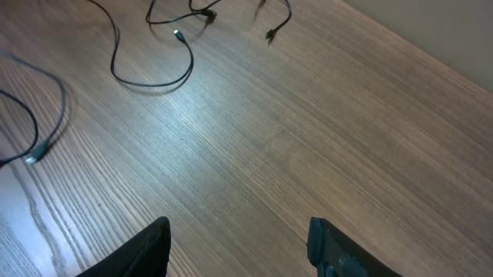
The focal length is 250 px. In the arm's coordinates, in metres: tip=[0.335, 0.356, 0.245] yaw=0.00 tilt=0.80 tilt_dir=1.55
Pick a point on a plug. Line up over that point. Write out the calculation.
Plug: at (40, 151)
Going straight down, the gripper lands at: (241, 233)
Offset right in the picture: about -0.307 m
Offset up in the picture: about 0.116 m
Picture right, in the arm's axes = (cos(yaw), sin(yaw)) = (cos(0.00), sin(0.00)) = (1.000, 0.000)
Picture up, in the arm's axes = (-sin(yaw), cos(yaw)) = (0.000, 1.000)
Move = offset right * picture right + offset up * picture up = -0.307 * (1.000, 0.000) + 0.116 * (0.000, 1.000) = (-0.307, 0.116) m
New position = tip + move = (0.335, 0.356) + (-0.307, 0.116) = (0.028, 0.472) m
Length of the move = sqrt((-0.307)^2 + 0.116^2) = 0.328 m
Lined up already (within 0.02 m)? 0.328 >= 0.02, so no
